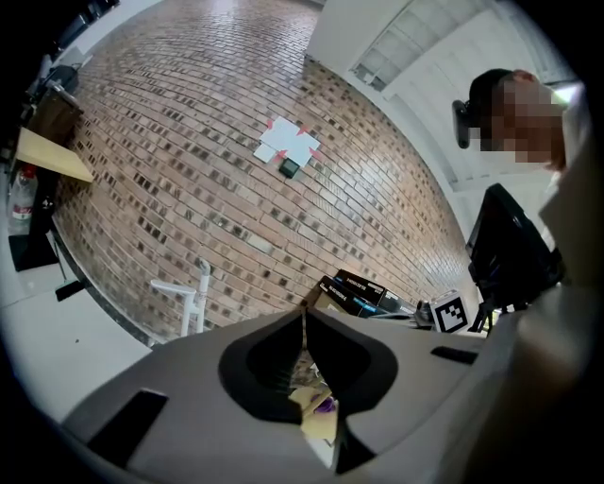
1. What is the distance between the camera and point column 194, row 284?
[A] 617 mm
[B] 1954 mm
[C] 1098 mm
[A] 617 mm
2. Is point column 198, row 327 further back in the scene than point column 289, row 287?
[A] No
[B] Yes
[A] No
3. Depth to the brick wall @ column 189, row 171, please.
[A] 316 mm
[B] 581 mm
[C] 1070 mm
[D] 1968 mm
[B] 581 mm
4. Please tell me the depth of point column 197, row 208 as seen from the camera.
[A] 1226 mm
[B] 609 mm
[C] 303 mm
[B] 609 mm
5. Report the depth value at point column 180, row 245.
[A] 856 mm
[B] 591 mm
[B] 591 mm
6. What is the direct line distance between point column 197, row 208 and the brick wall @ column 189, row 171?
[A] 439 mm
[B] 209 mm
[B] 209 mm
